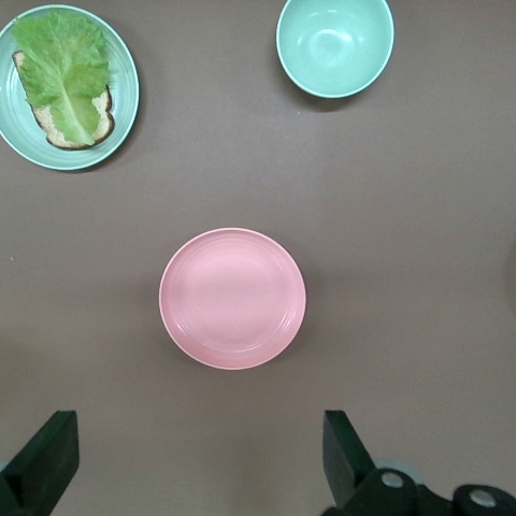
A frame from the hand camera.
How far forward of the tool tip is the pink plate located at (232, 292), along the tool axis? Tell me briefly. -> About 42.1 cm along the axis.
Is the pink plate to the gripper's left or to its right? Tell me briefly. -> Should be right.
